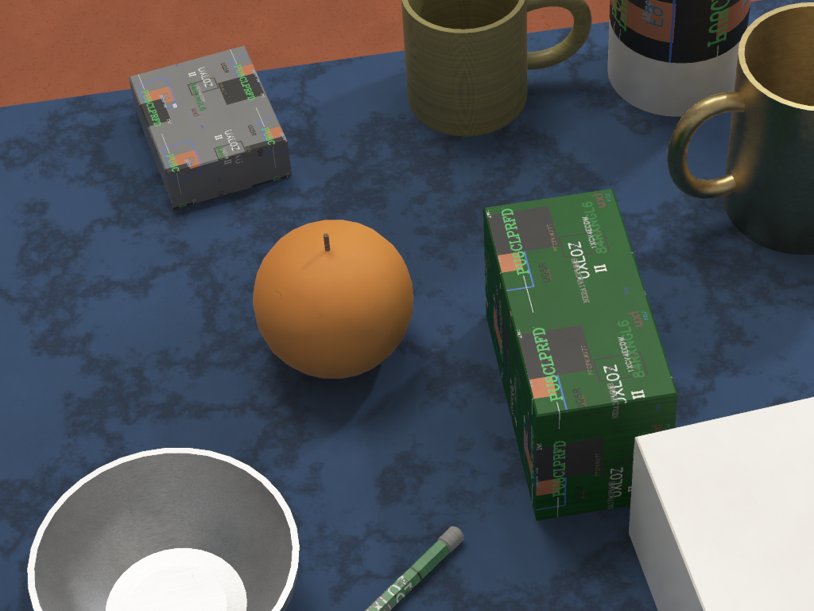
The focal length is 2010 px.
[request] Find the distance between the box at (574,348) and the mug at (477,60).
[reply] 8.9 inches
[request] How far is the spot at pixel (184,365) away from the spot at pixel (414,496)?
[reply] 5.6 inches
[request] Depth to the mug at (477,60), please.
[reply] 42.0 inches
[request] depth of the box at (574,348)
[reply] 35.6 inches
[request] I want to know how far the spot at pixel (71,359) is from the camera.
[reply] 40.1 inches
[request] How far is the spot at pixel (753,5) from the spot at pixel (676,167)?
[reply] 7.8 inches
